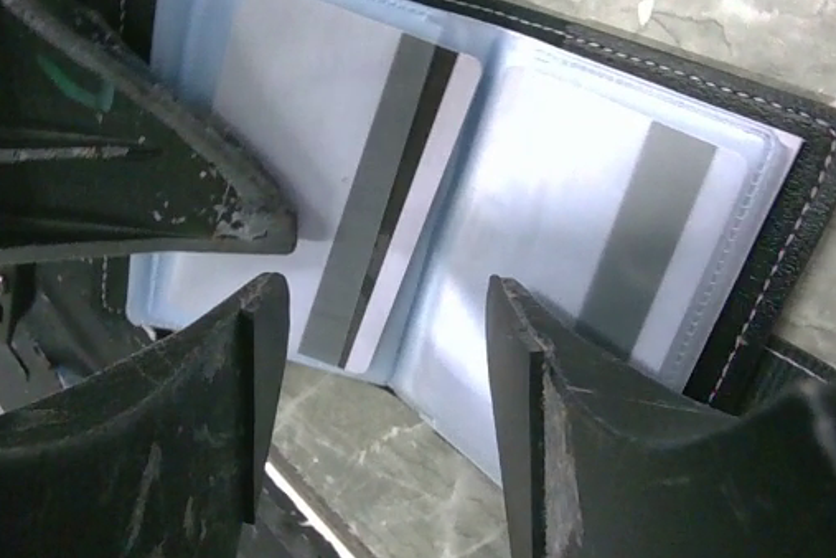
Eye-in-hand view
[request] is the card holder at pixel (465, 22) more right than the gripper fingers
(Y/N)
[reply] Y
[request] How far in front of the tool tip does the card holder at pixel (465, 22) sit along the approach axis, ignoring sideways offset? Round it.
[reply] 2in from the fingertips.
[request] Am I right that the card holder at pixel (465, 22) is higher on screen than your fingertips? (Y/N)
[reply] Y.
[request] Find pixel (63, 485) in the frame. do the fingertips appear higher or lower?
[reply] In the frame, the fingertips appear higher than pixel (63, 485).
